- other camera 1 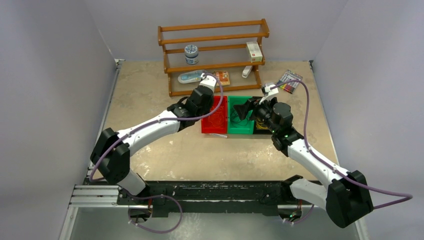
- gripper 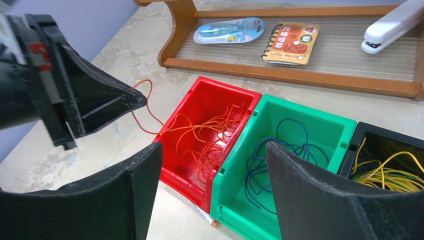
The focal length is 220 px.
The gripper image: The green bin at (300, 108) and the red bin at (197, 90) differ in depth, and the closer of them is the green bin.
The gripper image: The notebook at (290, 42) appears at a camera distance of 41 centimeters.
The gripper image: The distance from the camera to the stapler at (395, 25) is 32 centimeters.
